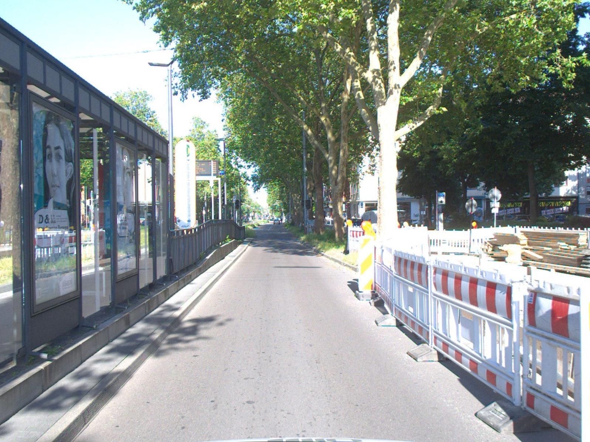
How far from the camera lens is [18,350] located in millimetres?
5388

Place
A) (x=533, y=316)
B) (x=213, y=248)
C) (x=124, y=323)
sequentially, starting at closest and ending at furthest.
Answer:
1. (x=533, y=316)
2. (x=124, y=323)
3. (x=213, y=248)

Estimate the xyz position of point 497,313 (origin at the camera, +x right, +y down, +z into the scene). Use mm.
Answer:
(1708, 746, 5070)

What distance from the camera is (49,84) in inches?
217

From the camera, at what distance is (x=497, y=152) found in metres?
36.2

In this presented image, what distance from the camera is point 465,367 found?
618 centimetres

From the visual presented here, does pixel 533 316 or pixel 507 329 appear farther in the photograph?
pixel 507 329

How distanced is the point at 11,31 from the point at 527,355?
5096mm

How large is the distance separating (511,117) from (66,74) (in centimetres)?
3296

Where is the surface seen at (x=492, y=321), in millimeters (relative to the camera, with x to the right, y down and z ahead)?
(1692, 821, 5138)

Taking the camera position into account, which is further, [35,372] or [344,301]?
[344,301]

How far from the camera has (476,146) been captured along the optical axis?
36.2 meters

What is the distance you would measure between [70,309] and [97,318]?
1.57 meters

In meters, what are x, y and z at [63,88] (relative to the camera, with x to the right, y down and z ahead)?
(-2.30, -1.26, 5.88)

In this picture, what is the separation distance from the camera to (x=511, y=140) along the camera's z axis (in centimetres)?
3414

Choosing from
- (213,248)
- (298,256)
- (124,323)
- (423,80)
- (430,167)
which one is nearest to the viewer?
(124,323)

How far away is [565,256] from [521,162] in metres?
23.8

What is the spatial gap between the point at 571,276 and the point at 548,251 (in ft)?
14.4

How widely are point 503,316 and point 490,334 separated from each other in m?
0.31

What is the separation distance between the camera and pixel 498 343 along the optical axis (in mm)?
5141

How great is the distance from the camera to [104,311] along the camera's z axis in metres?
7.86

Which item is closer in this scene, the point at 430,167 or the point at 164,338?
the point at 164,338

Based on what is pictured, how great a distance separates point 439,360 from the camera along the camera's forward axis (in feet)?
21.4
